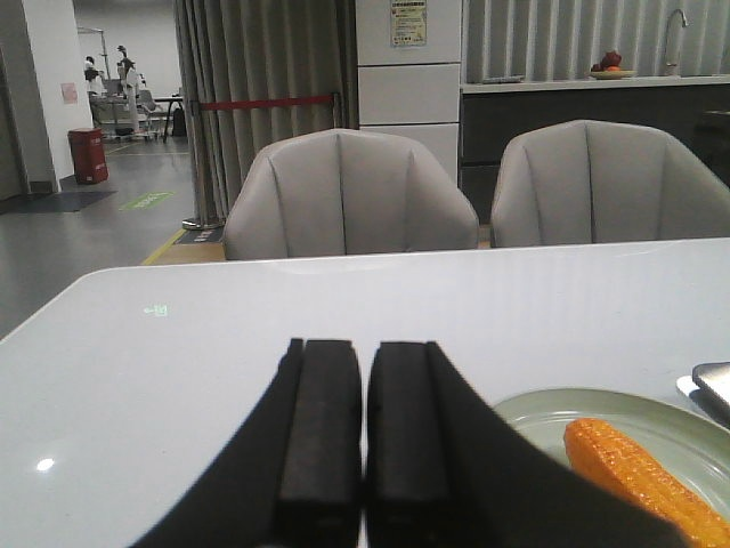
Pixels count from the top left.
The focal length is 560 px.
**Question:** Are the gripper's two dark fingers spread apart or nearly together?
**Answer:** Nearly together, almost closed

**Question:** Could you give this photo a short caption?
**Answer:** Gripper above a white table with padded chairs behind

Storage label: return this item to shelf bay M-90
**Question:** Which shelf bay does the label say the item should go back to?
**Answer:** M-90

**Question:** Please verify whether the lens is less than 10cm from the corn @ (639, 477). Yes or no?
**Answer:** no

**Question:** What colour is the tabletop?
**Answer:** White

